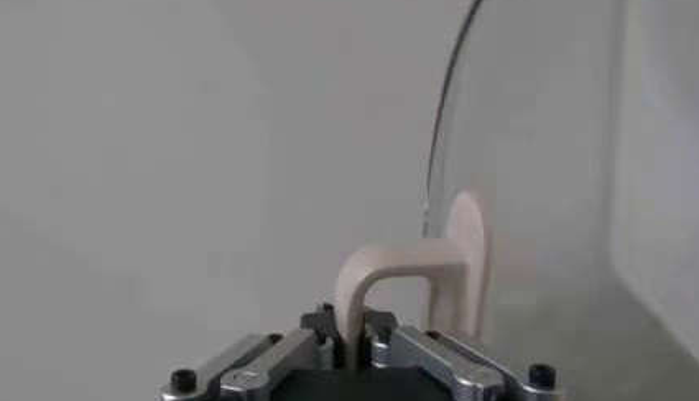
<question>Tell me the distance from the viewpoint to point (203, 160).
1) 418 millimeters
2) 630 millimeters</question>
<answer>2)</answer>
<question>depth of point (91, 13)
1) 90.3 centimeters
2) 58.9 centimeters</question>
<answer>2)</answer>
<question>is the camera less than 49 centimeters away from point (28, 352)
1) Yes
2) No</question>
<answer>2)</answer>
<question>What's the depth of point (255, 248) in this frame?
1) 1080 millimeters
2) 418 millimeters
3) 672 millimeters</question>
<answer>3)</answer>
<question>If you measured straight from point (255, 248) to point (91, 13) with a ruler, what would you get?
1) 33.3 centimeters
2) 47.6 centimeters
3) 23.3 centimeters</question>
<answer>1)</answer>
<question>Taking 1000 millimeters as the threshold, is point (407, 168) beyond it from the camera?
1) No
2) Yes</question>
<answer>1)</answer>
